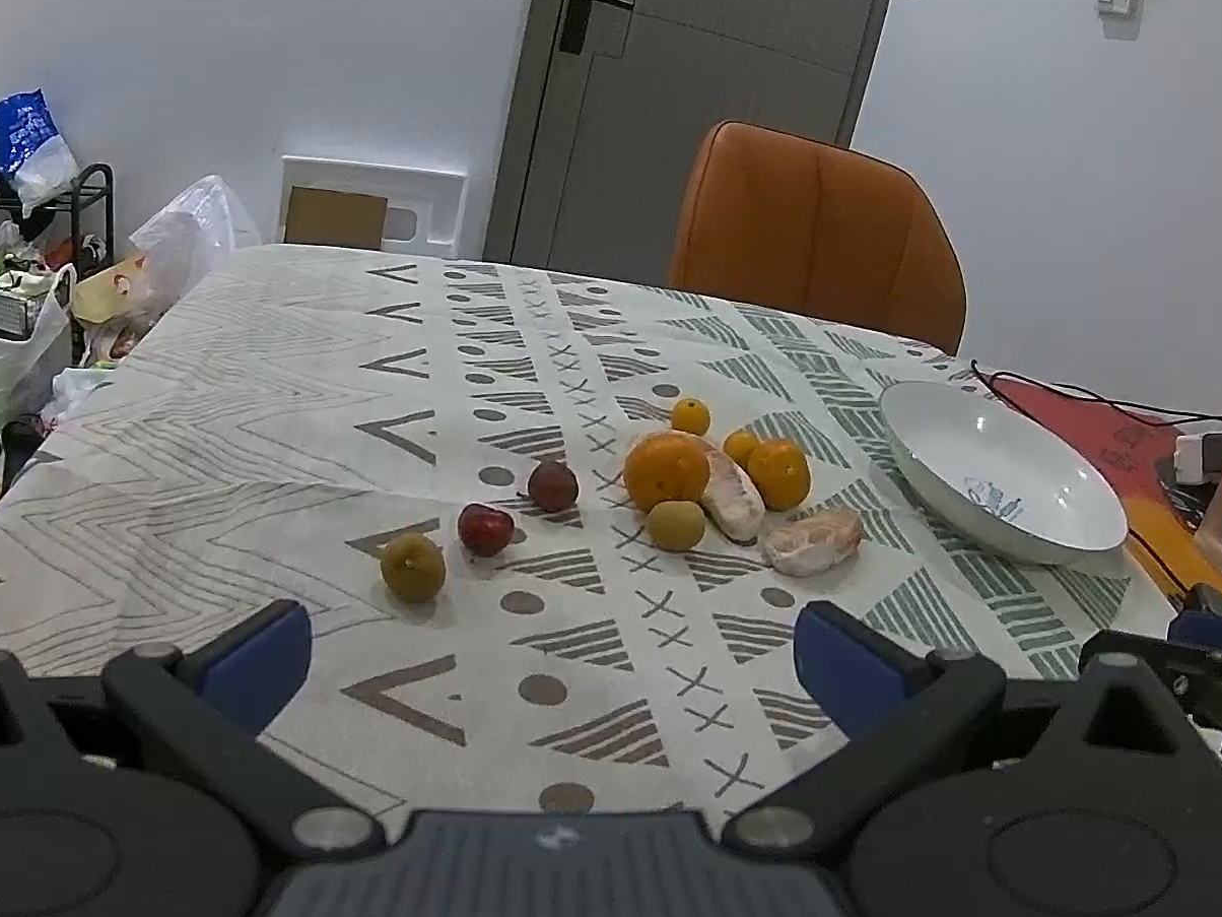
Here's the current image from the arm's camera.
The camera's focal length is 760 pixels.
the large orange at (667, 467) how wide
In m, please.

0.04 meters

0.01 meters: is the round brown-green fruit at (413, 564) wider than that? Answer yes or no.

Yes

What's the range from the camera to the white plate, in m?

0.51 meters

